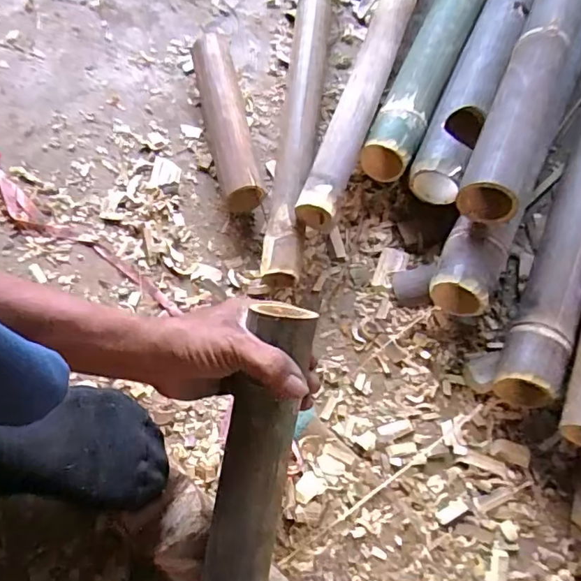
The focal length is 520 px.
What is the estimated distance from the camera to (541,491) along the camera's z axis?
0.576m

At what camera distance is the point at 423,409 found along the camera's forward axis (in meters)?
0.593

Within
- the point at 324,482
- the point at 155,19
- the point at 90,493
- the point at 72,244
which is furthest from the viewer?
the point at 155,19

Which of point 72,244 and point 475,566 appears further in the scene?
point 72,244

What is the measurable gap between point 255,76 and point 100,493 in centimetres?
57.3

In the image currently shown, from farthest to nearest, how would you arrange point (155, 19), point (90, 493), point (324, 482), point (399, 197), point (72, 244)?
point (155, 19) > point (399, 197) > point (72, 244) > point (324, 482) > point (90, 493)

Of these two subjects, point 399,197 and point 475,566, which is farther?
point 399,197

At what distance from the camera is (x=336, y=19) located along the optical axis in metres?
0.819

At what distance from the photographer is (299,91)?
683 mm

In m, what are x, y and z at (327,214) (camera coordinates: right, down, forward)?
(0.036, -0.081, 0.582)

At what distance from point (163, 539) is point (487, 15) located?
760 millimetres

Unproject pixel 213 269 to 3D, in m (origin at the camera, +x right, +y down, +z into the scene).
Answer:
(-0.096, -0.024, 0.618)

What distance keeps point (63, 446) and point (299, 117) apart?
0.469 meters

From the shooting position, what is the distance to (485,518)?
554 mm

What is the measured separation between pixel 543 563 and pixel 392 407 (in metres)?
0.206

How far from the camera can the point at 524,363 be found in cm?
55.6

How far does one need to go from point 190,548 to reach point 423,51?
65.0cm

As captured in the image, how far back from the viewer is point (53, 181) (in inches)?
24.68

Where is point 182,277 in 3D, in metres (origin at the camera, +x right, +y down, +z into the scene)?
(-0.131, -0.014, 0.610)

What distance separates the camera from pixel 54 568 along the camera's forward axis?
1.548 ft

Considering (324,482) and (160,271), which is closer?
(324,482)

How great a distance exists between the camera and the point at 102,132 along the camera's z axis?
66.5cm

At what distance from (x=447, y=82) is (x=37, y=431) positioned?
613mm
